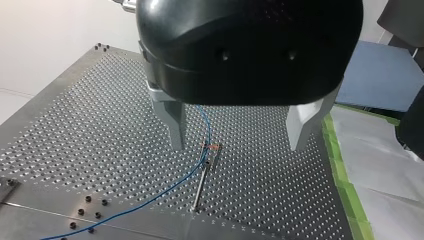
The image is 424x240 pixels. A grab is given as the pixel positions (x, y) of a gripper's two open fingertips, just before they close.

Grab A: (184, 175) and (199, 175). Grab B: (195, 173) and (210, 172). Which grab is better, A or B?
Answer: B

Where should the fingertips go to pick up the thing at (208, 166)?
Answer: [[195, 172], [213, 177]]

